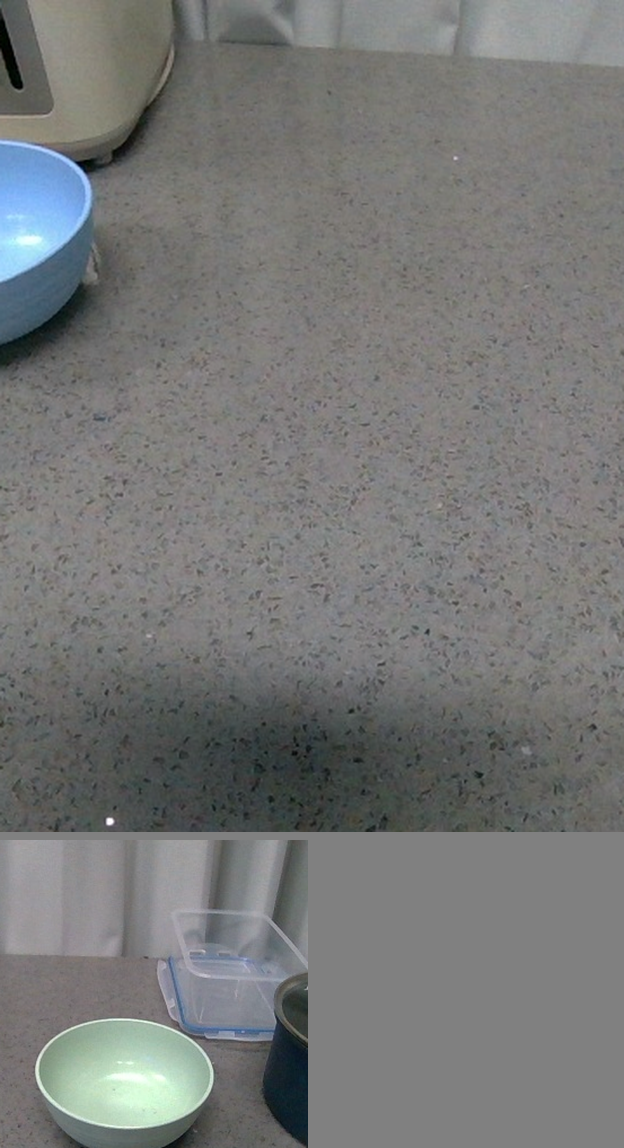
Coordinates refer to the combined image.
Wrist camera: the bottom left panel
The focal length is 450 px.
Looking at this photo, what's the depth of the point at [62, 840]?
0.601 m.
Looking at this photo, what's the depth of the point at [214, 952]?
0.713 m.
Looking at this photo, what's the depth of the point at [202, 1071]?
0.362 m.
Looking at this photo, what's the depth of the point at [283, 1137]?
0.377 m.
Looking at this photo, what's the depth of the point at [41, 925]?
0.660 m.
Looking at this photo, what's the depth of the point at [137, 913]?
0.689 m.
